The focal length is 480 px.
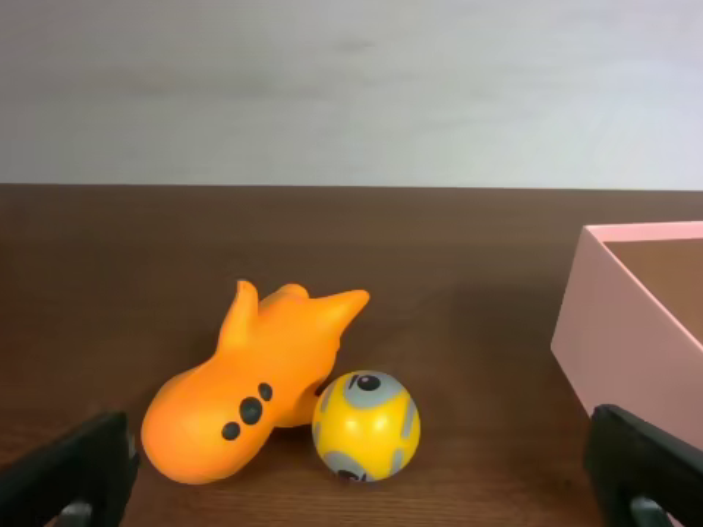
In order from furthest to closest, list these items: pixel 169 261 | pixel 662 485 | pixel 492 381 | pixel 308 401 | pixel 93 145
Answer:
pixel 93 145 > pixel 169 261 > pixel 492 381 > pixel 308 401 > pixel 662 485

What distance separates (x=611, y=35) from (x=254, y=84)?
40.5 centimetres

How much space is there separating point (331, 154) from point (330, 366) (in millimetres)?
356

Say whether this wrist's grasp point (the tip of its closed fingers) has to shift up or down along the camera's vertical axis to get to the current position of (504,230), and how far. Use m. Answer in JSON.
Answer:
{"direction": "up", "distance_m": 0.070}

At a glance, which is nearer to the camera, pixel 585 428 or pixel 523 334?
pixel 585 428

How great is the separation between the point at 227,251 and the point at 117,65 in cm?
27.9

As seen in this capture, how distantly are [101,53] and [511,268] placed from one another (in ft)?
1.71

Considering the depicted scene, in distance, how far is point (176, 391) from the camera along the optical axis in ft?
0.81

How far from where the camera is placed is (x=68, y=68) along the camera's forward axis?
0.57m

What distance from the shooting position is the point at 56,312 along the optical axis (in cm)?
40.1

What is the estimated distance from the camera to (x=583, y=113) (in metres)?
0.55

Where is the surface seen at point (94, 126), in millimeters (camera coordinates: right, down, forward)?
(-323, -172, 604)

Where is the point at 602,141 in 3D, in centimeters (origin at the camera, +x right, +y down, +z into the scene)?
(30.7, -14.9, 56.8)

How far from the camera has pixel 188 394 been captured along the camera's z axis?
0.802ft

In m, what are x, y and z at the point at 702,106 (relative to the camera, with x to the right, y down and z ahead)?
(0.410, -0.184, 0.538)

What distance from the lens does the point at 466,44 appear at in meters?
0.52

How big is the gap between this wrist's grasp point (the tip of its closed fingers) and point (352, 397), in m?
0.15

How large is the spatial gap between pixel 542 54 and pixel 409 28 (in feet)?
0.50

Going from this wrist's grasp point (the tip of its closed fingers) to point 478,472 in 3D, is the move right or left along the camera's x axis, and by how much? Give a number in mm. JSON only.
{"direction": "right", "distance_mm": 70}

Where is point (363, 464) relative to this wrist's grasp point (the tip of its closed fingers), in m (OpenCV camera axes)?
(0.004, 0.067, 0.142)

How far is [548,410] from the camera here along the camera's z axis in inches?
11.81

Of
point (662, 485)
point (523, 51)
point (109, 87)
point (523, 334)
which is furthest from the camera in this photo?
point (109, 87)

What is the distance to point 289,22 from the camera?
0.53 meters

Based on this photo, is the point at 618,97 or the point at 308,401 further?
the point at 618,97

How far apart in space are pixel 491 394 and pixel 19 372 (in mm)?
330

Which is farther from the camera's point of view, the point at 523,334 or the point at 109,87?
the point at 109,87

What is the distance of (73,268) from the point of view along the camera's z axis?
1.510 ft
